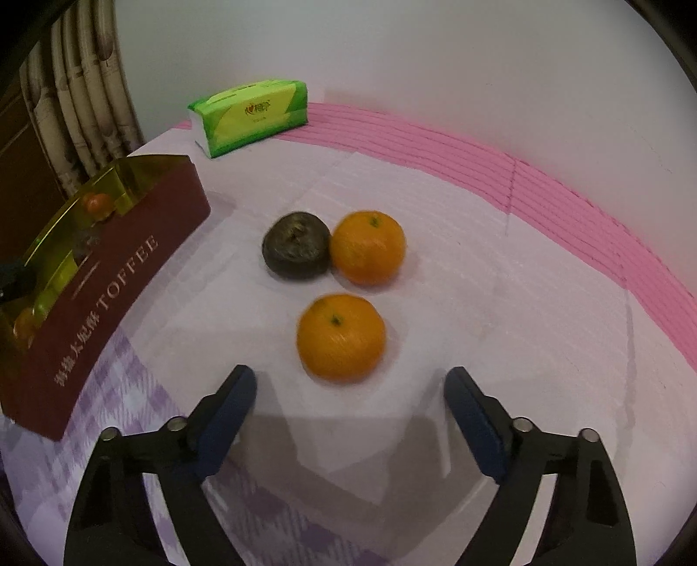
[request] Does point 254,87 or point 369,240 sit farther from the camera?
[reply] point 254,87
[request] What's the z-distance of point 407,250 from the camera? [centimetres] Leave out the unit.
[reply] 16.3
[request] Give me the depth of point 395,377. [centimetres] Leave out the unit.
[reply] 11.7
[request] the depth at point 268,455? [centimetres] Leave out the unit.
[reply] 9.5
